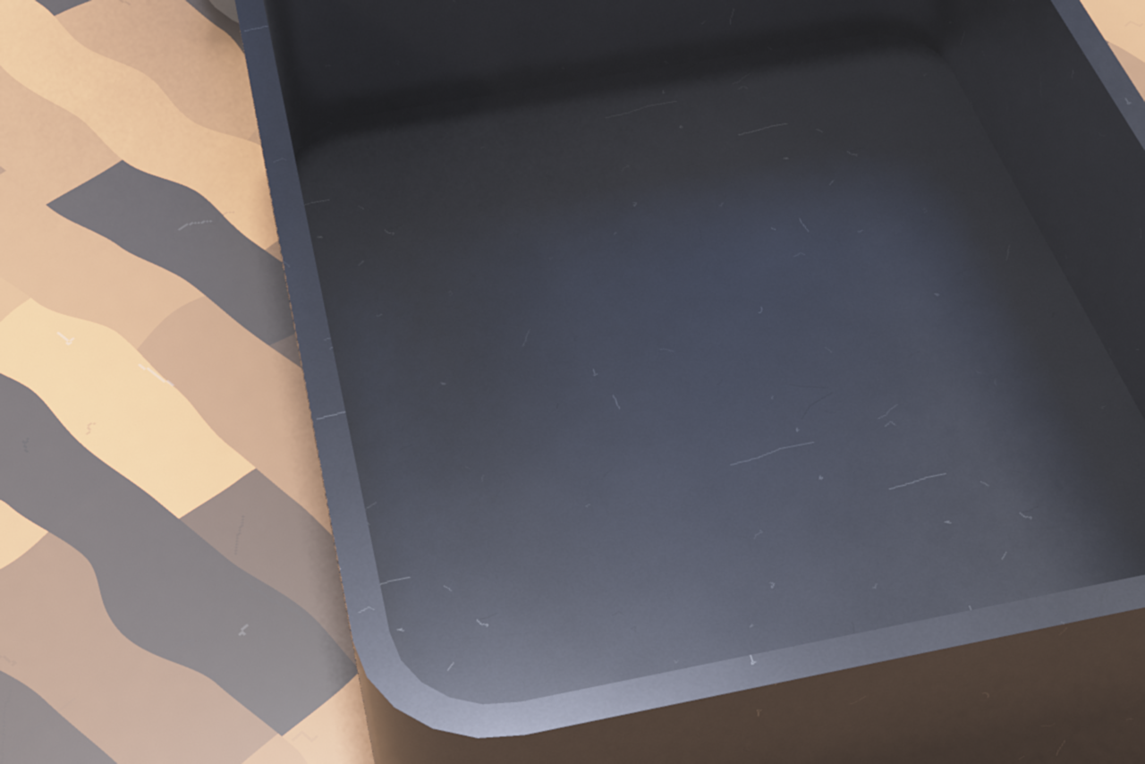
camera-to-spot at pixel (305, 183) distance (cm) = 60.9
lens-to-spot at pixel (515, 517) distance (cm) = 52.2
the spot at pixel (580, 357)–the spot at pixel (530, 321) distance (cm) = 2.0
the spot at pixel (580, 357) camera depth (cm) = 56.0
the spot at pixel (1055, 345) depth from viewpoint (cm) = 55.9
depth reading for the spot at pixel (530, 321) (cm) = 56.9
